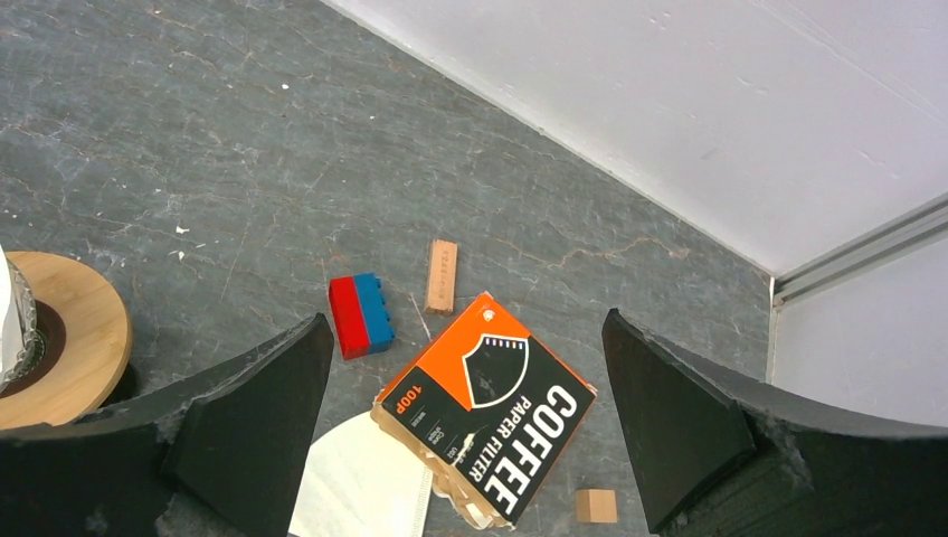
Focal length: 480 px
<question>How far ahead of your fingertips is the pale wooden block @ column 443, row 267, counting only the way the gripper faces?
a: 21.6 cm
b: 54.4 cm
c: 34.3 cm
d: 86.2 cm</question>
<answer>a</answer>
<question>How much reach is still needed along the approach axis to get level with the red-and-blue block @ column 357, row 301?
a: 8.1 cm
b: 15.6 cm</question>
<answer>b</answer>
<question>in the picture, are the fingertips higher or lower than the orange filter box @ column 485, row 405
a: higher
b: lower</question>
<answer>a</answer>
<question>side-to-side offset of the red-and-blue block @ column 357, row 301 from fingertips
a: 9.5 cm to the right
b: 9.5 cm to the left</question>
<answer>b</answer>
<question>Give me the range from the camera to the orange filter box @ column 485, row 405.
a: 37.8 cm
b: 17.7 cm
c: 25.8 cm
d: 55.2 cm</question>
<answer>a</answer>
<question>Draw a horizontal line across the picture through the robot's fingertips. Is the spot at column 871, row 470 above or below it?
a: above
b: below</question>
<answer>b</answer>
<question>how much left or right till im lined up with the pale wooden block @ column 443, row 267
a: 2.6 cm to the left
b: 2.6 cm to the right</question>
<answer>a</answer>
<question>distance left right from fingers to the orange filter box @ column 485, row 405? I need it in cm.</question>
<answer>1.3 cm to the right</answer>
